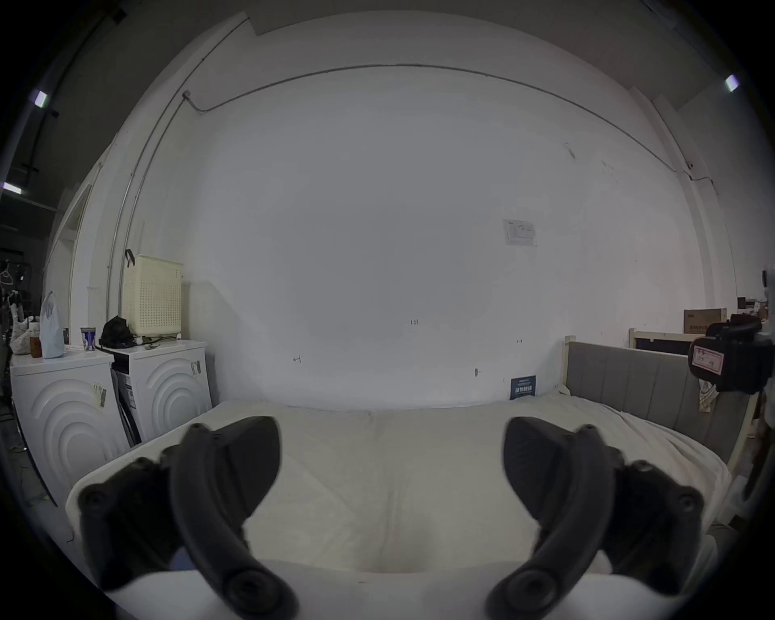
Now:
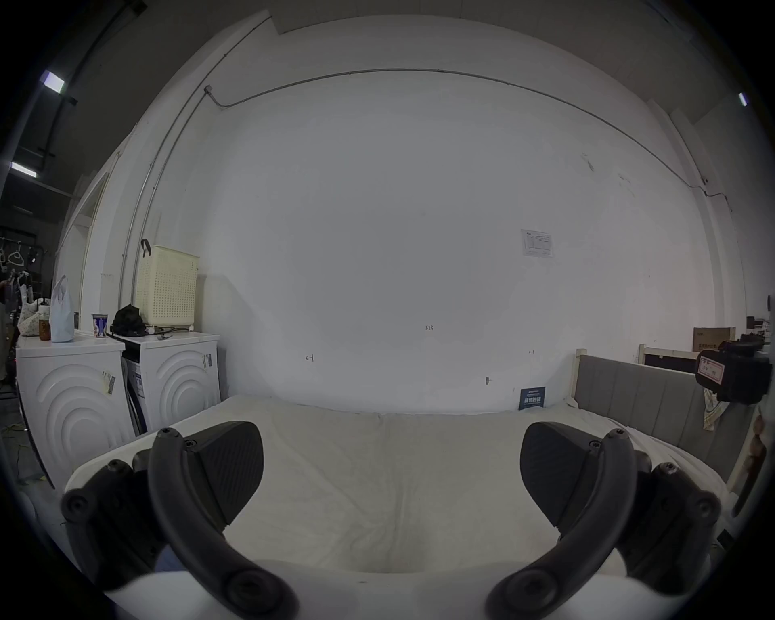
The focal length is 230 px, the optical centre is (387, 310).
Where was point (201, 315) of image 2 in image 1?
[188, 322]
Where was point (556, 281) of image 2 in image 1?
[541, 269]
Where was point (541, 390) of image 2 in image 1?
[532, 379]
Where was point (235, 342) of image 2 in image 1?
[223, 347]
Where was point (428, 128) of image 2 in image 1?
[406, 123]
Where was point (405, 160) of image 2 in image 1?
[384, 155]
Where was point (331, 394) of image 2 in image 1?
[321, 394]
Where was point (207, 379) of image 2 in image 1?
[197, 386]
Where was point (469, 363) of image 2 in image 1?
[457, 356]
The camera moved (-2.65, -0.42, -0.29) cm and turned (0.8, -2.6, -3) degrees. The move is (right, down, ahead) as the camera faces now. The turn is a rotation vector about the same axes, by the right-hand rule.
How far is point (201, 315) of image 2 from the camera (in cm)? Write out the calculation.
Same point in image 1: (188, 322)
Lens distortion: too large to triangulate
Depth: about 129.3 cm
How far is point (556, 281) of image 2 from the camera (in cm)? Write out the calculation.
Same point in image 1: (541, 269)
Lens distortion: too large to triangulate
Depth: about 114.7 cm
